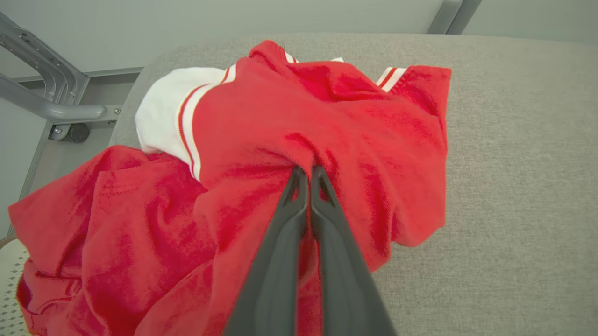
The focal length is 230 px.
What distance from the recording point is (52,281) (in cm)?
15.0

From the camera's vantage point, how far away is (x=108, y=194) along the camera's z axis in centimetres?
16.2

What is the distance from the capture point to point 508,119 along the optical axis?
0.184m

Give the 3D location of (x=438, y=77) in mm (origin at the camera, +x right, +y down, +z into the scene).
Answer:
(102, -61, 163)

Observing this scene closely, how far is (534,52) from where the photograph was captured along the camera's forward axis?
212 mm

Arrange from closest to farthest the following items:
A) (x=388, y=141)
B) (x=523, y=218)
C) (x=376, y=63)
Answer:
1. (x=388, y=141)
2. (x=523, y=218)
3. (x=376, y=63)

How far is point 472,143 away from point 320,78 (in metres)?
0.132

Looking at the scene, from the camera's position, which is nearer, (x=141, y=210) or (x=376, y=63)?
(x=141, y=210)

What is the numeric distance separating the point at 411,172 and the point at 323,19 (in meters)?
0.458

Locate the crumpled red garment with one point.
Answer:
[289,121]

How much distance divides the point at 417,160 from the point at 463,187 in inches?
2.56

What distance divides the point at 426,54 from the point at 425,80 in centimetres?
7.4

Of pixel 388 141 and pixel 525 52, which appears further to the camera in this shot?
pixel 525 52

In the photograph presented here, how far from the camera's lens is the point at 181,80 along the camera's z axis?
0.165m

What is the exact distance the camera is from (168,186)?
0.534 ft

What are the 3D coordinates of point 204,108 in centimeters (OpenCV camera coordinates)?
(-5.7, -3.2, 13.7)

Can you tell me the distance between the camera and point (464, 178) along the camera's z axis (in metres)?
0.169

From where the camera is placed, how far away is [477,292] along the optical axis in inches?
5.77
